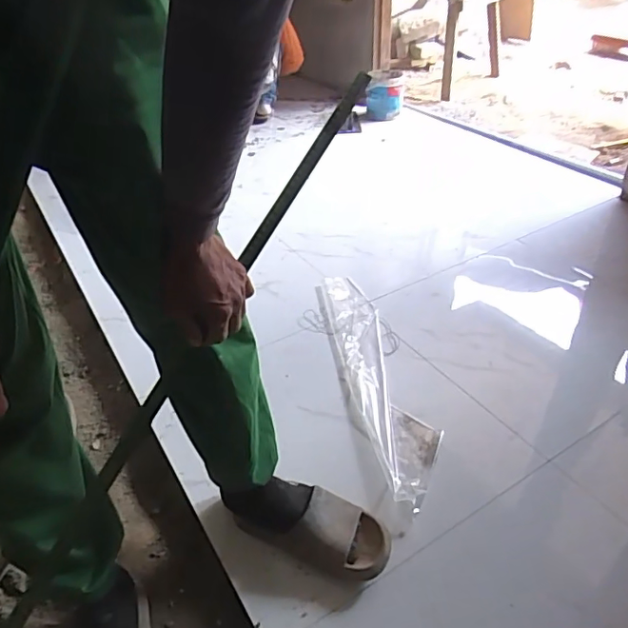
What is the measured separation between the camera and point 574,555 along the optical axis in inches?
51.63

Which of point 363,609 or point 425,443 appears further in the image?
point 425,443

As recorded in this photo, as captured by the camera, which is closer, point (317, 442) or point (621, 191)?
point (317, 442)

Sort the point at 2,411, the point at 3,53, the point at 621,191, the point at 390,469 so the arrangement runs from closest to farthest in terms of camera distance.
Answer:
the point at 3,53, the point at 2,411, the point at 390,469, the point at 621,191

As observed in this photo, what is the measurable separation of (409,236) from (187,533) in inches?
67.32

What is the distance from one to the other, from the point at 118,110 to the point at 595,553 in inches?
53.64

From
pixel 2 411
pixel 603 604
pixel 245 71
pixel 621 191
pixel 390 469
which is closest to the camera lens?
pixel 245 71

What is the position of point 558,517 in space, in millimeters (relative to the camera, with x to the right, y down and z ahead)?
(643, 535, 1418)

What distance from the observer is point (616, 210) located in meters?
1.92

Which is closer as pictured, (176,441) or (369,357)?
(176,441)

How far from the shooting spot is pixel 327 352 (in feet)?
4.26

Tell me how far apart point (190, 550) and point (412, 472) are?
42.4 centimetres

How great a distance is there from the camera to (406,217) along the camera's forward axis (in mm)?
2417

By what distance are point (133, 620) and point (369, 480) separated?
0.45m

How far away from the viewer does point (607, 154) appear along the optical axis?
7.660 feet

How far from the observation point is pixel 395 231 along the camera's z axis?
238.7 cm

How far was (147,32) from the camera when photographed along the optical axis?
54.0 cm

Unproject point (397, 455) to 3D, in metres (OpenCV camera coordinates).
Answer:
(0.161, 0.273, 1.039)

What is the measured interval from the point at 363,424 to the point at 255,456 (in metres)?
0.33

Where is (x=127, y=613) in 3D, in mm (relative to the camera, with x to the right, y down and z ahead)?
(-282, 452, 813)

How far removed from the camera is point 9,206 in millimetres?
541

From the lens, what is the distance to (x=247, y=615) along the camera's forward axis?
0.83 m

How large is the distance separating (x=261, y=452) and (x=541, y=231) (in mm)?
1579
